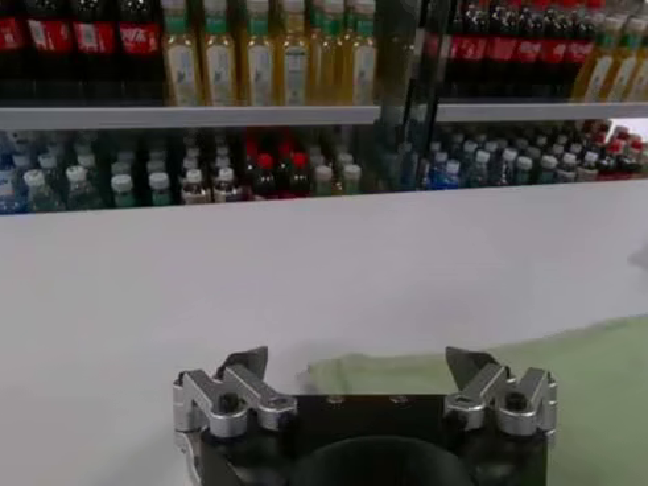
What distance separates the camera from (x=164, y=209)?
39.7cm

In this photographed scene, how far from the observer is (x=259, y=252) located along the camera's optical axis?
35.7 cm

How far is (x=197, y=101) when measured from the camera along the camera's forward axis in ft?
2.80

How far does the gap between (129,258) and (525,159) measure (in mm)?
1082

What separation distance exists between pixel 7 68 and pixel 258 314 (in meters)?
0.76

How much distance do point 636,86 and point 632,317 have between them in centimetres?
108.5

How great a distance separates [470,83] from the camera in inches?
39.19

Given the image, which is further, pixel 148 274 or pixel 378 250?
pixel 378 250

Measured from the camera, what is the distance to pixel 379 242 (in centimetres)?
38.1

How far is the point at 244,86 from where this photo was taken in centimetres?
87.1

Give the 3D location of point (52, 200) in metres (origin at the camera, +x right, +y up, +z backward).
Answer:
(-0.552, 0.087, -0.885)

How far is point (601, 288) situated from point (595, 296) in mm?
15

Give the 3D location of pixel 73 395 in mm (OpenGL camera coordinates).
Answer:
(-140, -85, -242)

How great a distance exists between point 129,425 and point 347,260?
0.637 ft

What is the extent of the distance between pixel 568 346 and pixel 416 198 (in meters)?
0.21

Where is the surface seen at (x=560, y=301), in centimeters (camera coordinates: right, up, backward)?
(18.6, -4.6, -33.4)

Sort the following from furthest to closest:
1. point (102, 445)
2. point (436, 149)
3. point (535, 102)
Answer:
point (436, 149) → point (535, 102) → point (102, 445)

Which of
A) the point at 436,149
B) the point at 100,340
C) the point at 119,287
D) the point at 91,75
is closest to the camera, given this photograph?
the point at 100,340

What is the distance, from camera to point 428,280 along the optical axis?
1.126 feet

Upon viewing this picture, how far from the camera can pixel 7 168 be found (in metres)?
0.92

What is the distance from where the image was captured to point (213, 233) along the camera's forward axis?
1.227 feet

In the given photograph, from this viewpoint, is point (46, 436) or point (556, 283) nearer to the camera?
point (46, 436)
